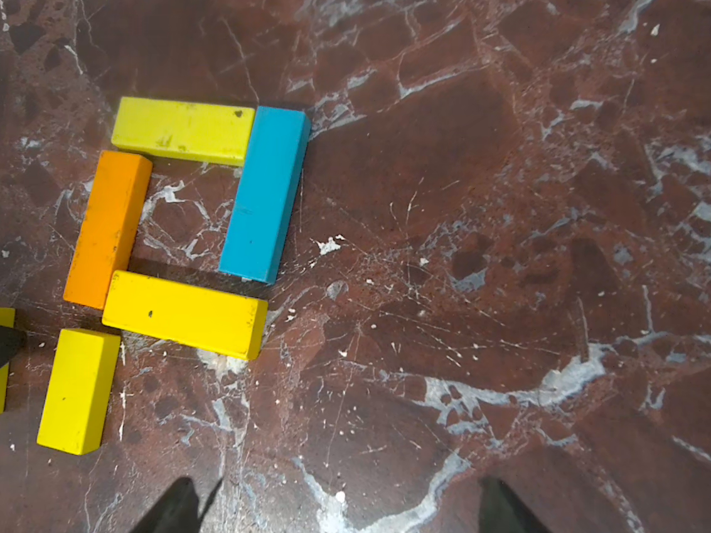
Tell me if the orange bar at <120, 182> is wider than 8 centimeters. No.
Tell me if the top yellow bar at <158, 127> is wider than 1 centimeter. Yes.
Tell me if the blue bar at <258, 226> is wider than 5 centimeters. No.
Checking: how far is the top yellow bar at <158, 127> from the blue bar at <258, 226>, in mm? 88 millimeters.
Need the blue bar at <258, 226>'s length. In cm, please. 9 centimeters.
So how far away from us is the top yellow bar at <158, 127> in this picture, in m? 0.25 meters.
